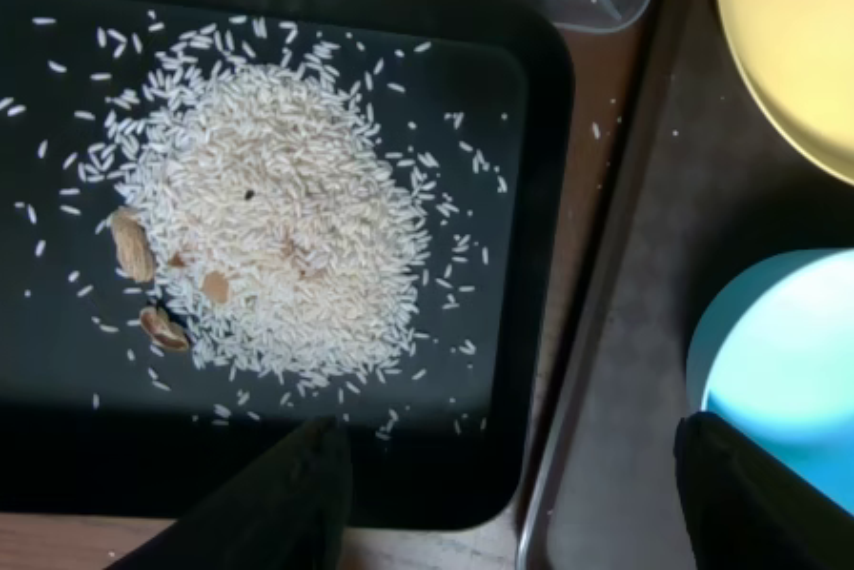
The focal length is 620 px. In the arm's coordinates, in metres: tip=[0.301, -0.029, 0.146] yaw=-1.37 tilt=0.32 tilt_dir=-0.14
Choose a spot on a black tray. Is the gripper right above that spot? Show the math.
Black tray: pixel (35, 454)
Where the gripper would land: (462, 251)
Error right in the picture ~ -0.167 m
Error up in the picture ~ -0.078 m
Picture right, in the arm's axes = (cos(yaw), sin(yaw)) = (cos(-1.37), sin(-1.37)) = (0.199, -0.980)
Picture up, in the arm's axes = (-sin(yaw), cos(yaw)) = (0.980, 0.199)
Move = error right * picture right + error up * picture up = -0.167 * (0.199, -0.980) + (-0.078) * (0.980, 0.199) = (-0.110, 0.148) m
Goal = tip + move = (0.301, -0.029) + (-0.110, 0.148) = (0.191, 0.119) m
Length of the move = sqrt((-0.110)**2 + 0.148**2) = 0.184 m
Lined up (within 0.02 m)? 0.184 >= 0.02, so no
